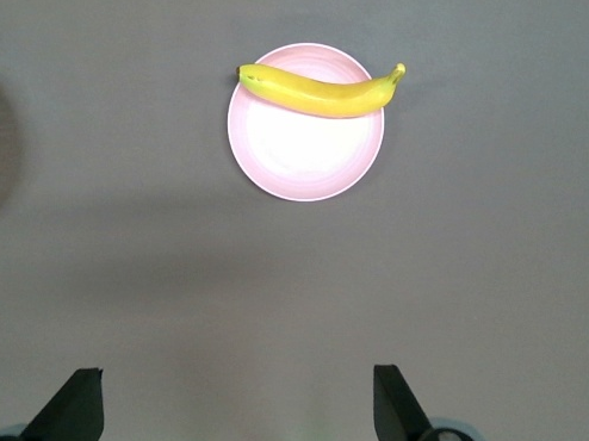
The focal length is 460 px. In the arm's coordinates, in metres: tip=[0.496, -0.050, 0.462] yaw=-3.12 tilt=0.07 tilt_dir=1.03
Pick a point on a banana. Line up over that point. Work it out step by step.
Banana: pixel (320, 92)
Going straight down, the gripper lands at: (270, 192)
Offset right in the image ≈ 0.062 m
Offset up in the image ≈ 0.125 m
Image right, in the arm's axes = (cos(yaw), sin(yaw)) = (cos(-3.12), sin(-3.12)) = (-1.000, -0.022)
Image up, in the arm's axes = (-sin(yaw), cos(yaw)) = (0.022, -1.000)
Move = offset right × image right + offset up × image up = 0.062 × (-1.000, -0.022) + 0.125 × (0.022, -1.000) = (-0.059, -0.126) m
New position = tip + move = (0.496, -0.050) + (-0.059, -0.126) = (0.437, -0.176) m
Length of the move = √((-0.059)² + (-0.126)²) = 0.139 m
Already lined up (within 0.02 m)? 0.139 ≥ 0.02, so no
